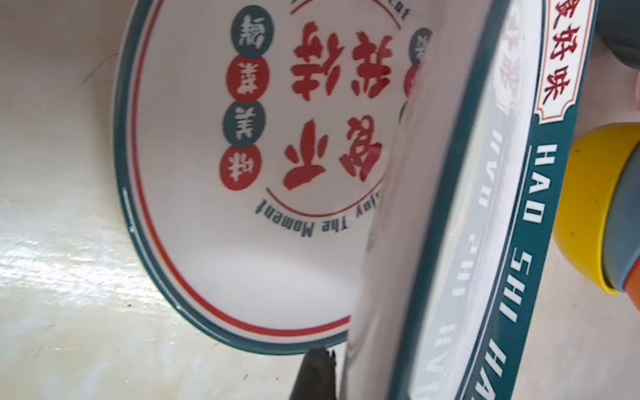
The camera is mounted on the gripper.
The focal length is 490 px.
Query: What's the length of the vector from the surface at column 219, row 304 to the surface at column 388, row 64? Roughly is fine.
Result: approx 12 cm
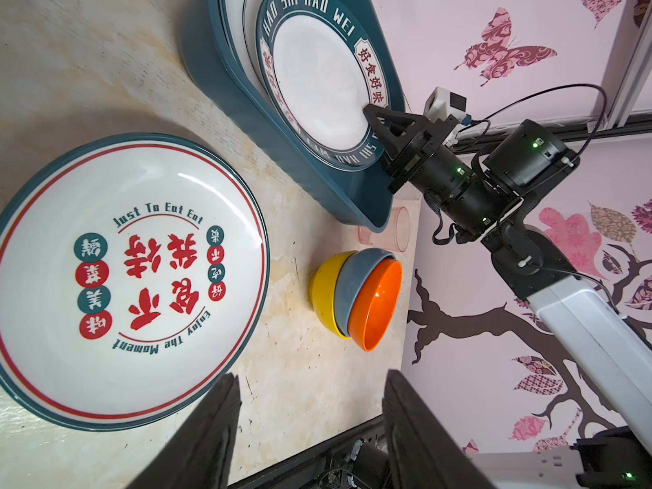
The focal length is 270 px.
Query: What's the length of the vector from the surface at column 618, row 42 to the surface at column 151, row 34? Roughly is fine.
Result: approx 84 cm
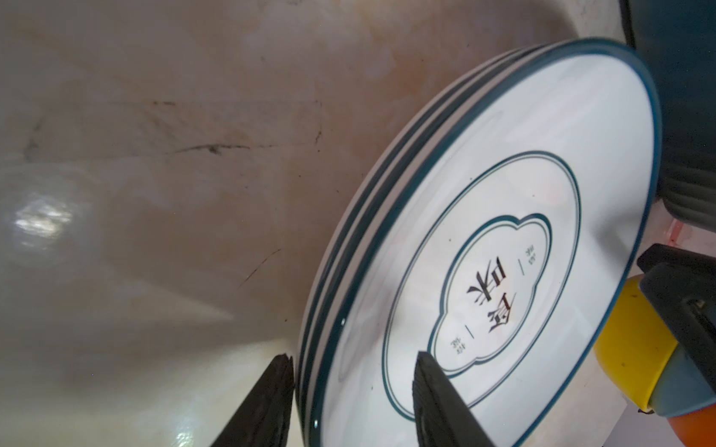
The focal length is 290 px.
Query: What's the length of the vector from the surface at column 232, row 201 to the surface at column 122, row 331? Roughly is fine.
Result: approx 5 cm
